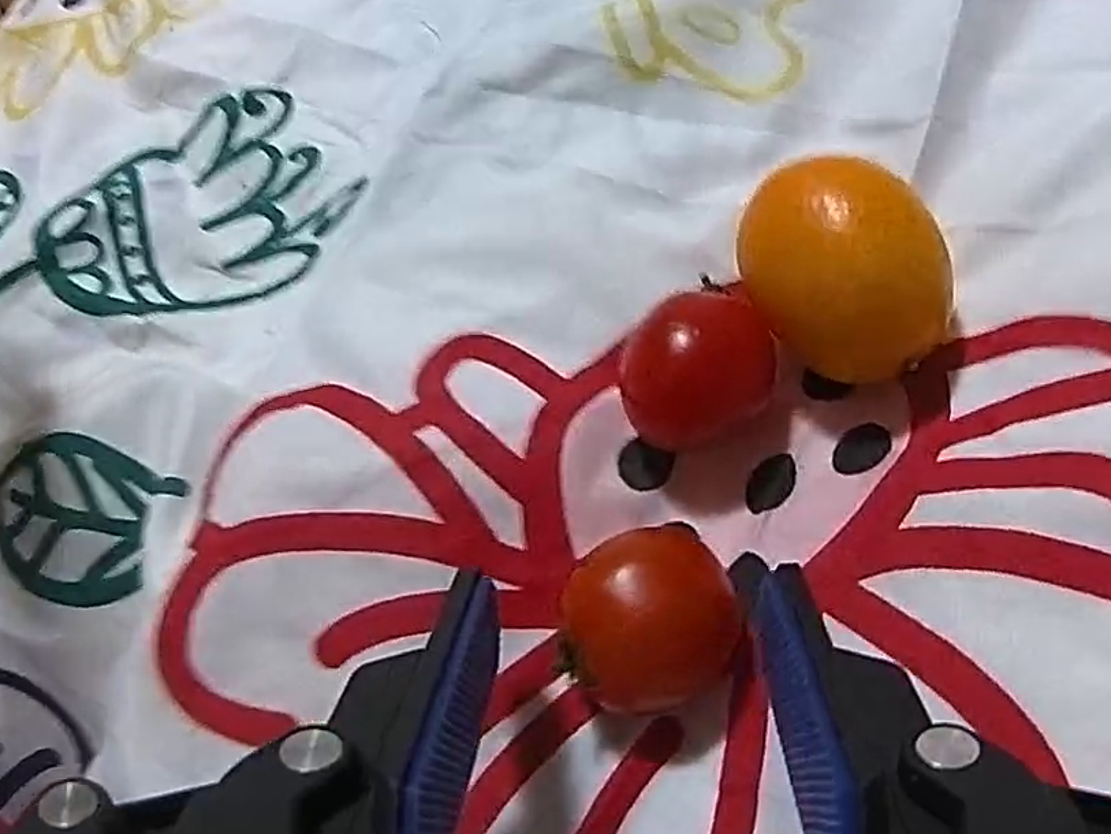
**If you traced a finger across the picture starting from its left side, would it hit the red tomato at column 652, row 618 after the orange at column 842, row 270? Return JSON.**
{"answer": "no"}

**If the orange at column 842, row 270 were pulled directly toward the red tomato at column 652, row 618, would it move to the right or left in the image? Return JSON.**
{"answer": "left"}

